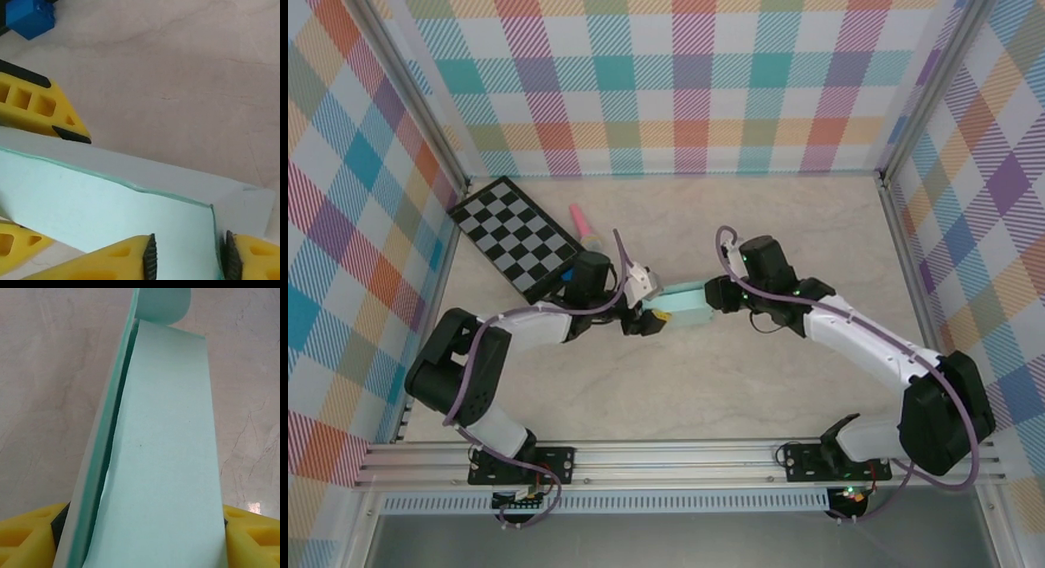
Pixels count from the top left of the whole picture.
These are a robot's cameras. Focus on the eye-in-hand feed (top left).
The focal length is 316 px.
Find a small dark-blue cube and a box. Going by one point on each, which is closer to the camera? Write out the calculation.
Small dark-blue cube: at (30, 13), depth ≈ 33.4 cm
Box: at (93, 208), depth ≈ 13.2 cm
Comparison: 13.2 < 33.4
Answer: box
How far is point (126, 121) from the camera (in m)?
0.290
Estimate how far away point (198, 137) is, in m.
0.260
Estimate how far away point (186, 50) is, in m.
0.288
